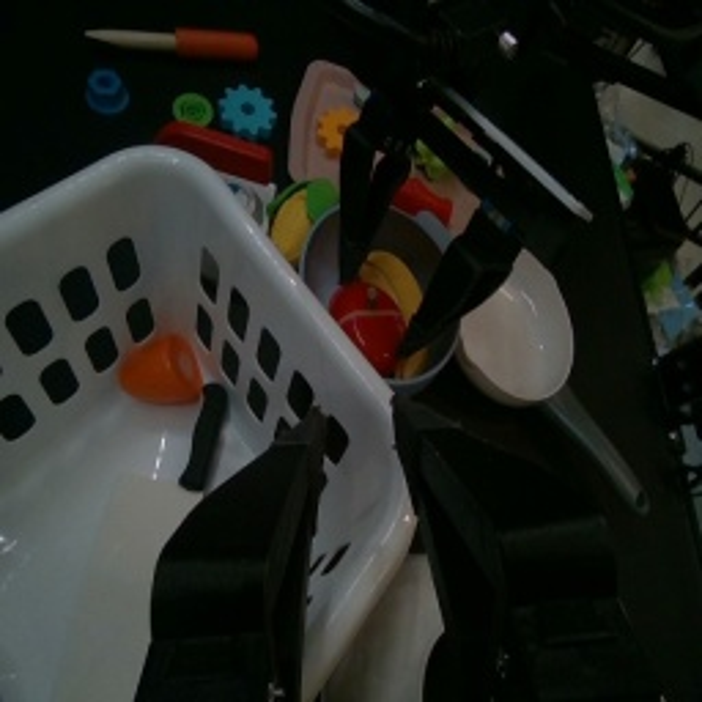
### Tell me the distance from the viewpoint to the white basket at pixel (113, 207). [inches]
Maybe 9.5 in.

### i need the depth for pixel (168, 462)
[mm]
About 315 mm.

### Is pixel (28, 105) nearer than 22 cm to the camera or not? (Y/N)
N.

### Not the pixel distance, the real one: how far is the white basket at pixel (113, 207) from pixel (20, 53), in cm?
Close to 31.9 cm.

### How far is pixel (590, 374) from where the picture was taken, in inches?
Around 17.9 in.

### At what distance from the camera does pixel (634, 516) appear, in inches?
15.8 in or so.

